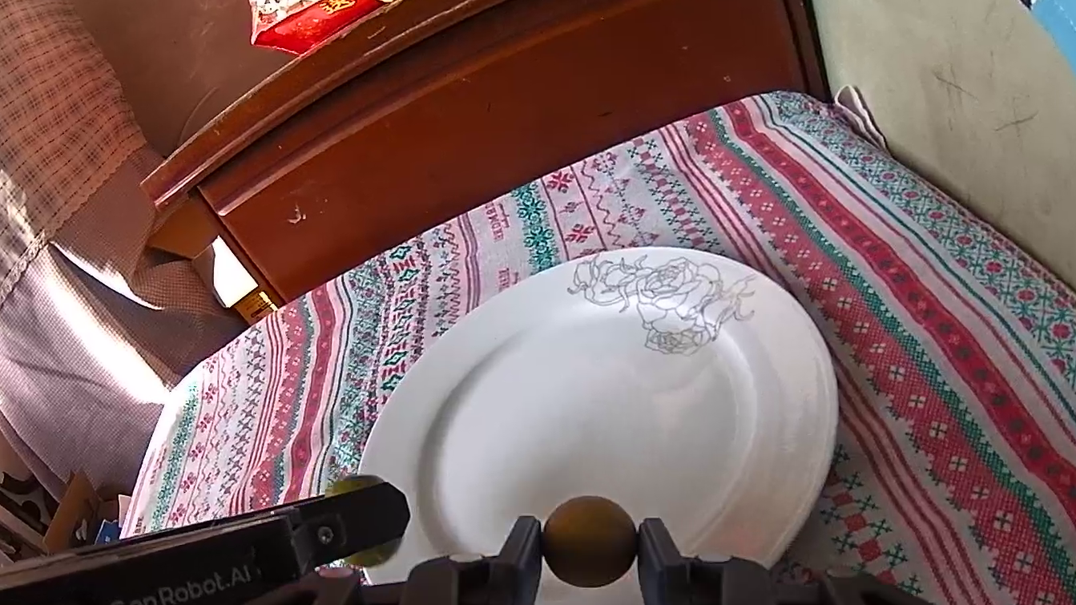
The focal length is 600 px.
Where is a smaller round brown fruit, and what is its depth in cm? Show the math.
Position in the image: (591, 542)
Edges: (589, 496), (589, 587)
Size in the image = 587 - 496 = 91 px
Actual size ≈ 2.2 cm
Distance = focal length * actual size / size in the image = 600 * 2.2 / 91 = 14.5 cm
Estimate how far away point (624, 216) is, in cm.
34.4
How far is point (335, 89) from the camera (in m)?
0.33
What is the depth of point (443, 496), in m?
0.25
